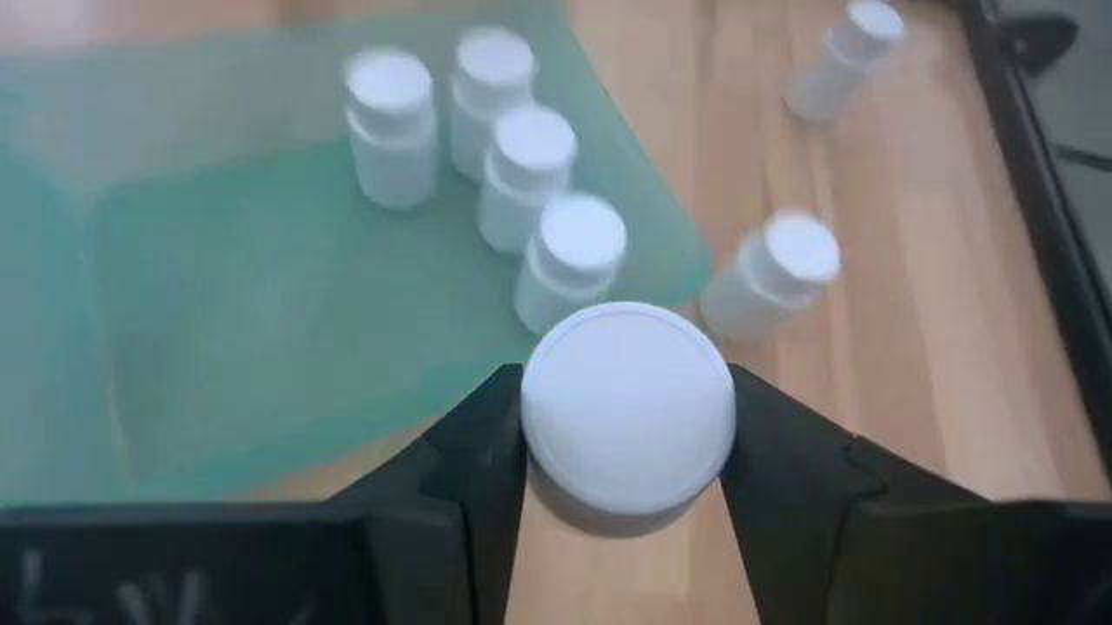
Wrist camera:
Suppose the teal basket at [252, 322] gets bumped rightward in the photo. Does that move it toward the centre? yes
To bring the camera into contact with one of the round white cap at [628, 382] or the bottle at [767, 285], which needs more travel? the bottle
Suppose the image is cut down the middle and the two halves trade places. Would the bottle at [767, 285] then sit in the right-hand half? no
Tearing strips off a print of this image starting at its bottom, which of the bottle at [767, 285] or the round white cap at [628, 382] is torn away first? the round white cap
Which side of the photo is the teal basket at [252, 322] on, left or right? left
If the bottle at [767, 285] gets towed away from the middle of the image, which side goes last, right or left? left
